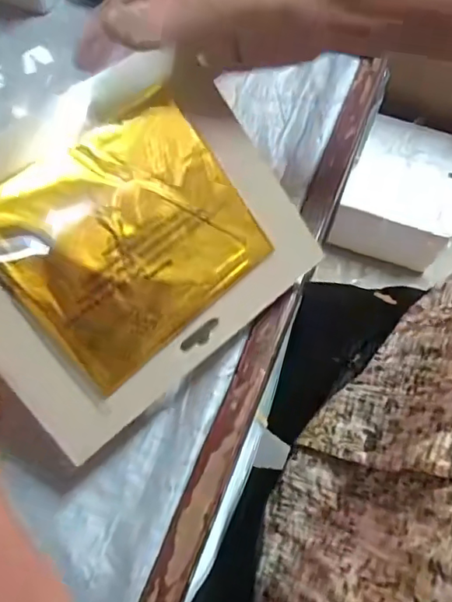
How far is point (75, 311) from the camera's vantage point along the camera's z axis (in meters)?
0.288

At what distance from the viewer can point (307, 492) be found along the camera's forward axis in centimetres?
37.6

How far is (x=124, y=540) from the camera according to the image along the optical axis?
341mm

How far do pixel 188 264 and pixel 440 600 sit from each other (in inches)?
7.75

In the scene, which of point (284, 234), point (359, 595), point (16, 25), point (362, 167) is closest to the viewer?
point (359, 595)

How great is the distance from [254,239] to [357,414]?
13.4 centimetres

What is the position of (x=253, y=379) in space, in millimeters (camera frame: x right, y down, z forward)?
(18, 50, 360)

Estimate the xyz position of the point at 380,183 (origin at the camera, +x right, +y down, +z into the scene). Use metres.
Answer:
(0.301, -0.230, 1.067)

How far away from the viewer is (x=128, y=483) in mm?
353

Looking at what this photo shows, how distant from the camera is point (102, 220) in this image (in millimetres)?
292

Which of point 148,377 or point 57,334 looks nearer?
point 57,334

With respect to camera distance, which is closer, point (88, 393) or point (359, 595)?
point (359, 595)

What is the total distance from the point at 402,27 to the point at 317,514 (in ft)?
0.983

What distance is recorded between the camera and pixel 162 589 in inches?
12.61

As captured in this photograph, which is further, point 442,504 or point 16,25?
point 16,25

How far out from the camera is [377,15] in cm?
28.8

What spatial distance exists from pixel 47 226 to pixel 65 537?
0.192 meters

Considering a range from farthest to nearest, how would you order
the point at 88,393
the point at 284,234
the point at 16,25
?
the point at 16,25 > the point at 284,234 > the point at 88,393

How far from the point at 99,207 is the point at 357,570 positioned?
0.230 metres

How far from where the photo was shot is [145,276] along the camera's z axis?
30.2cm

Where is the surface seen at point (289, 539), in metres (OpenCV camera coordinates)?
(0.042, 0.158, 0.374)

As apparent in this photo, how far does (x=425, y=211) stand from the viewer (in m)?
1.036

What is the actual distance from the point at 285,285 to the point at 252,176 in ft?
0.233
